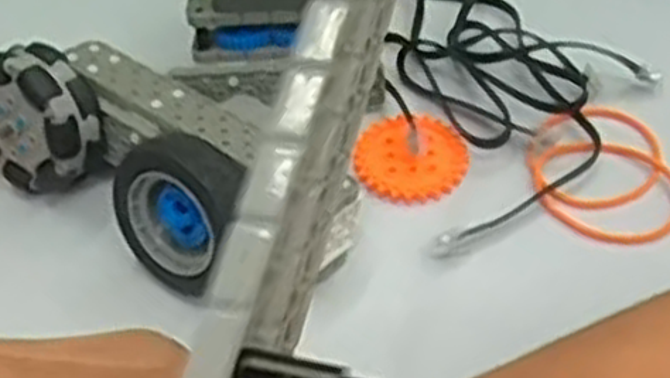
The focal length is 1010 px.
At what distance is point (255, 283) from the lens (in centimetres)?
13.7

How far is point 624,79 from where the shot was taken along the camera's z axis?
0.482 meters

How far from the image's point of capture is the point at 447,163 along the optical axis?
0.453m

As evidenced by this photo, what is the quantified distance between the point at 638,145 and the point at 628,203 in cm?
3.8

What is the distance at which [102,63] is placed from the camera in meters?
0.451

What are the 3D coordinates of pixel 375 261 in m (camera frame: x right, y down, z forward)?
(0.017, 0.030, 0.421)

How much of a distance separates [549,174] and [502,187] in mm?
26

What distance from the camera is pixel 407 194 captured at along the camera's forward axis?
0.441 metres

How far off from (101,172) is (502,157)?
0.177 meters

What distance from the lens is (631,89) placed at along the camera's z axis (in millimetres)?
483

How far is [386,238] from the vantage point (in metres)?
0.427

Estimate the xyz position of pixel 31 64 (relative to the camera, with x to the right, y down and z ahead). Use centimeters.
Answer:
(-12.2, -5.1, 42.0)

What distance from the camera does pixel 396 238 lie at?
428mm

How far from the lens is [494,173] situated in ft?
1.470

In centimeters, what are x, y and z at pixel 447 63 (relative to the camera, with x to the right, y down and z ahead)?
(5.6, -6.2, 49.4)
